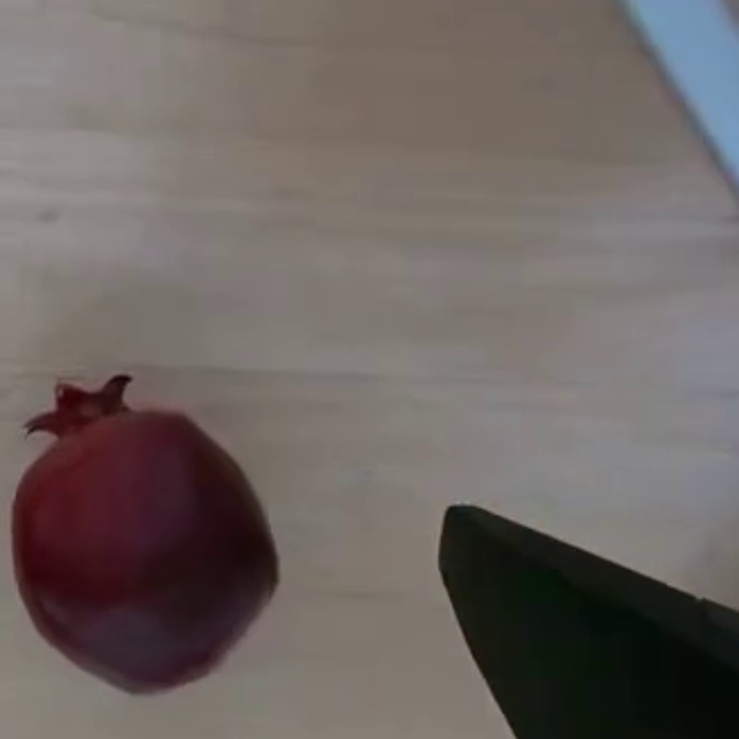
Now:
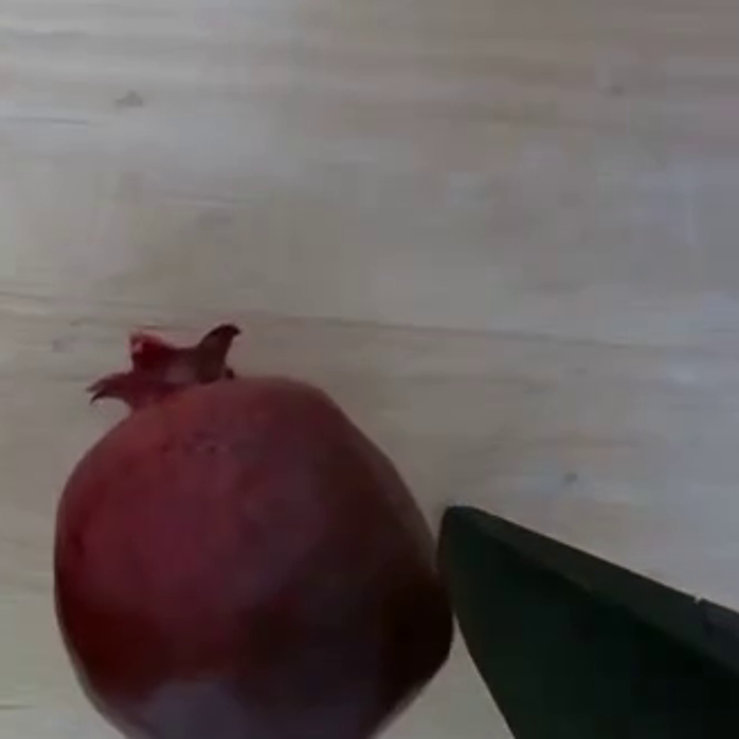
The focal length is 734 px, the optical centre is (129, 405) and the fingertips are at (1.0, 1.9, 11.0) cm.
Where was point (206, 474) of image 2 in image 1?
[113, 479]
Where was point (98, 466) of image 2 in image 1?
[36, 480]
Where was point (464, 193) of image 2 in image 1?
[286, 277]
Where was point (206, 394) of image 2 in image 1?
[110, 424]
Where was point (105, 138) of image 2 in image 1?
[31, 244]
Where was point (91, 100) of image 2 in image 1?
[20, 216]
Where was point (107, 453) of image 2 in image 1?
[42, 469]
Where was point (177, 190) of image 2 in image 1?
[82, 279]
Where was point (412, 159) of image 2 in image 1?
[253, 255]
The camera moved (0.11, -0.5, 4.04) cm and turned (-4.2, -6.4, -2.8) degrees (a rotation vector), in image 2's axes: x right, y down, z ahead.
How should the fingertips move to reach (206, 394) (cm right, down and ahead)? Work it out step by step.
Same point in image 1: (110, 424)
Lens distortion: small
Without the rotation = (110, 424) rotated by (4.2, 6.4, 2.8) degrees = (193, 371)
Disparity in y = 371 - 394 = -23 px
Pixels from centre = 371 - 405 = -34 px
Depth = (focal length × move down - pixels from centre × move ahead) / disparity = (734 × (-0.5) - (-34) × 4.04) / (-23) = (-367 - (-137.36)) / (-23) = -229.64 / (-23) = 10.0 cm
Right of the camera = (x - centre x) × depth / focal length = (206 - 129) × 10.0 / 734 = 1.0 cm
Down from the camera = (y - centre y) × depth / focal length = (394 - 405) × 10.0 / 734 = -0.1 cm
Offset = (right, down, depth) - fingertips = (1.0, -0.1, 10.0) - (1.0, 1.9, 11.0) = (0.0, -2.0, -1.0) cm
If I closed now, would that point be between the fingertips? no
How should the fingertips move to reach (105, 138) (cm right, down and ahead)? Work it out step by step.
Same point in image 1: (31, 244)
Lens distortion: small
Without the rotation = (31, 244) rotated by (4.2, 6.4, 2.8) degrees = (122, 185)
Disparity in y = 185 - 138 = 47 px
Pixels from centre = 185 - 405 = -220 px
Depth = (focal length × move down - pixels from centre × move ahead) / disparity = (734 × (-0.5) - (-220) × 4.04) / 47 = (-367 - (-888.8)) / 47 = 521.8 / 47 = 11.1 cm
Right of the camera = (x - centre x) × depth / focal length = (105 - 129) × 11.1 / 734 = -0.4 cm
Down from the camera = (y - centre y) × depth / focal length = (138 - 405) × 11.1 / 734 = -4.0 cm
Offset = (right, down, depth) - fingertips = (-0.4, -4.0, 11.1) - (1.0, 1.9, 11.0) = (-1.4, -5.9, 0.1) cm
If I closed now, would that point be between the fingertips? no
